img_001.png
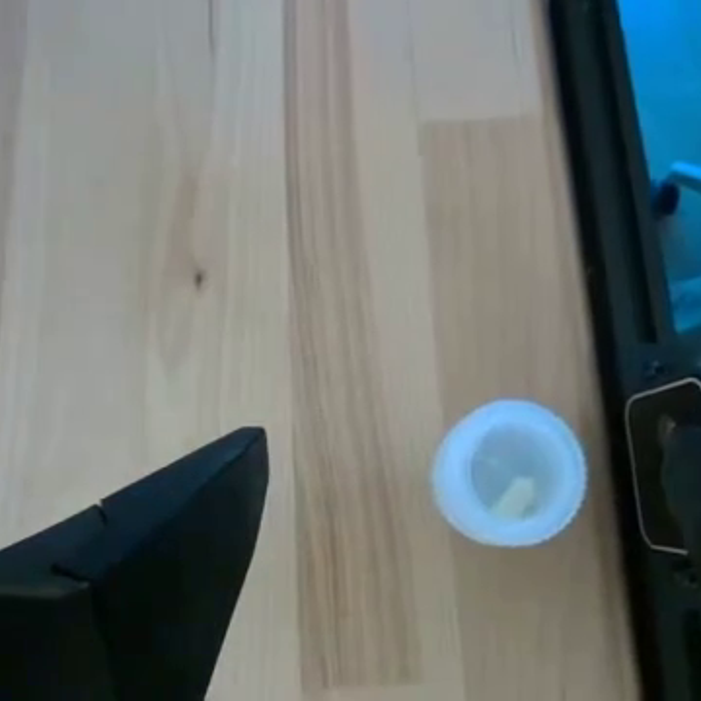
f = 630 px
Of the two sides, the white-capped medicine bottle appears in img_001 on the right.
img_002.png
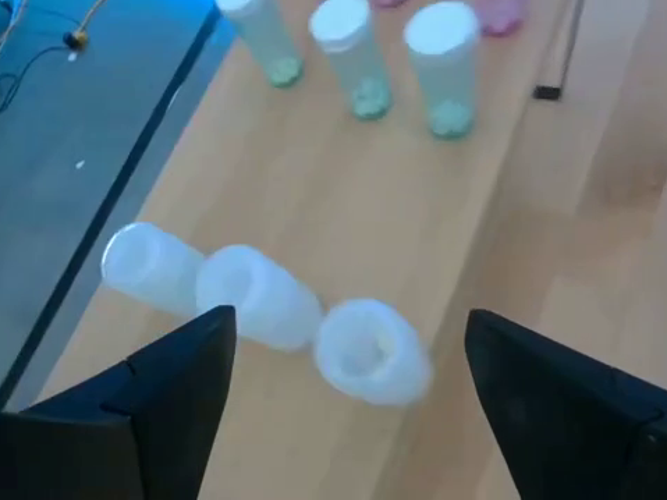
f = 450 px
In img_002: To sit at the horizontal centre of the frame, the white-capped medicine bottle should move left.
